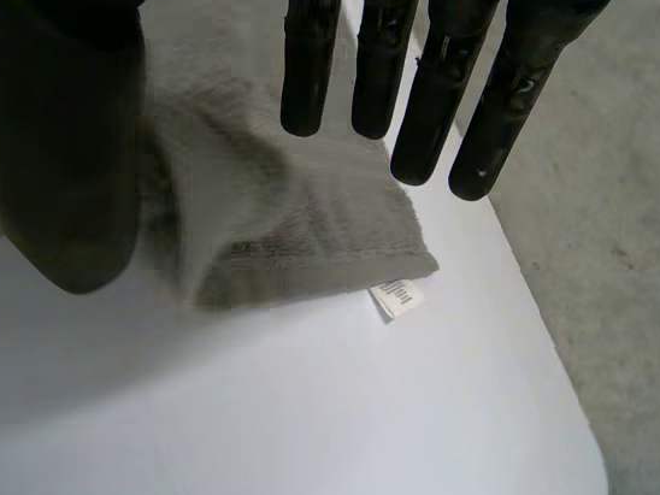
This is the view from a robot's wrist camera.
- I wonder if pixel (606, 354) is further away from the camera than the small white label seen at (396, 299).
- yep
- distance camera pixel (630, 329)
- 558 mm
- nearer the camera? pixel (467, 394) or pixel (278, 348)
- pixel (278, 348)
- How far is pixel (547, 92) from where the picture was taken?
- 578 mm
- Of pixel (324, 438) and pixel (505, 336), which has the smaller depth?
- pixel (324, 438)
